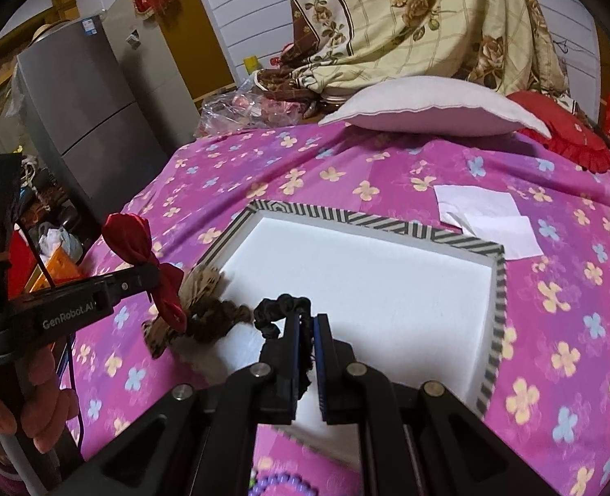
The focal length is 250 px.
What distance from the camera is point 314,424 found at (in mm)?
171

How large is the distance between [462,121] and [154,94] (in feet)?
5.767

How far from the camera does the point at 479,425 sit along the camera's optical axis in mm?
41

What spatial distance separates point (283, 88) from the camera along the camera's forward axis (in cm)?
72.4

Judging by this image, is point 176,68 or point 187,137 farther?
point 187,137

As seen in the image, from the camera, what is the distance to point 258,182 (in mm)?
436

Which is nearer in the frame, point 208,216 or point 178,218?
point 208,216

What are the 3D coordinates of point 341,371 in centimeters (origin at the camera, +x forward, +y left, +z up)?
(7.4, -1.2, -4.0)

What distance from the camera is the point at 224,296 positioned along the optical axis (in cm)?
29.2

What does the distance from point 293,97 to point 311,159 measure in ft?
1.359

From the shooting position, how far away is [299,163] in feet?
1.527

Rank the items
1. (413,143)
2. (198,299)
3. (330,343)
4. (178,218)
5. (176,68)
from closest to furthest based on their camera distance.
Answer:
(330,343) < (198,299) < (413,143) < (178,218) < (176,68)

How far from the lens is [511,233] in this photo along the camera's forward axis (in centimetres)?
22.8

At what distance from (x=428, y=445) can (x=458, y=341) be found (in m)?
0.178

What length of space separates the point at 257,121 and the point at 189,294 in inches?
28.97

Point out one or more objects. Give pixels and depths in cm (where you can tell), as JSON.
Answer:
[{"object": "red cushion", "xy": [567, 136]}, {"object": "white pillow", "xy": [431, 107], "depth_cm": 31.7}, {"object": "black scrunchie", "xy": [280, 307], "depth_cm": 14.2}, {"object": "quilt", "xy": [416, 29]}, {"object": "bow", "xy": [138, 238], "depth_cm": 15.3}, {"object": "pink flowered bedspread", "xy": [354, 172], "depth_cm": 38.8}]

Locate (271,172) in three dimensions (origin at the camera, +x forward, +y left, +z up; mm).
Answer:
(446, 61, 140)

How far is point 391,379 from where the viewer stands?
0.180 meters
